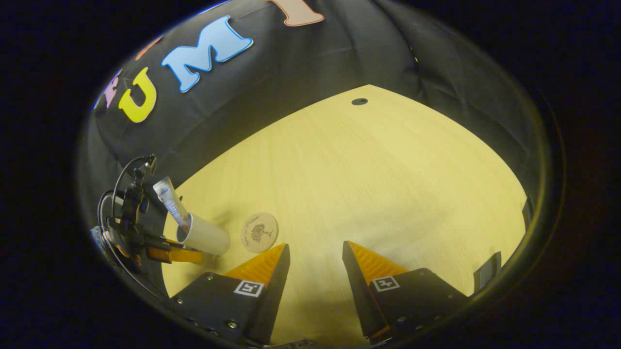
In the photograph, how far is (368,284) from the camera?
73mm

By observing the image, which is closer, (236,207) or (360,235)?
(360,235)

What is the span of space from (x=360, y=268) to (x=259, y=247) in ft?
0.70

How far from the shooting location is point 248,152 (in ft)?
1.66

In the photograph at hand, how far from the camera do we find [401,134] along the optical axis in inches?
11.05

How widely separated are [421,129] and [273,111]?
1.698 ft

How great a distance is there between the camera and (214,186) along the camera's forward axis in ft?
1.56

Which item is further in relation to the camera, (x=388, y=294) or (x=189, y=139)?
(x=189, y=139)

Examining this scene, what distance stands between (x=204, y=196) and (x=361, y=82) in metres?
0.77

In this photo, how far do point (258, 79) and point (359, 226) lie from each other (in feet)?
1.97

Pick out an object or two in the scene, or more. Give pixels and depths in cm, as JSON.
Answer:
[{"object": "toothpaste", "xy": [170, 201], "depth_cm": 20.2}, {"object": "cup", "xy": [203, 236], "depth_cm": 24.3}, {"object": "coaster", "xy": [260, 232], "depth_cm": 28.4}]

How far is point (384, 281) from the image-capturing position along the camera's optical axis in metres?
0.07

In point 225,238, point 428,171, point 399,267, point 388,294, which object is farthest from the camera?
point 225,238

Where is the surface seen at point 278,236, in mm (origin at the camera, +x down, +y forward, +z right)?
(94, 267, -47)

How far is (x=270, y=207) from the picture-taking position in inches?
12.45

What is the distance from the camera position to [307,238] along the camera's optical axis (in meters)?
0.24

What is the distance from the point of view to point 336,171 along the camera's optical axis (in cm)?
30.0

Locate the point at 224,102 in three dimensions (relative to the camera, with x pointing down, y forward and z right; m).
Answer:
(-0.380, 0.470, -0.311)
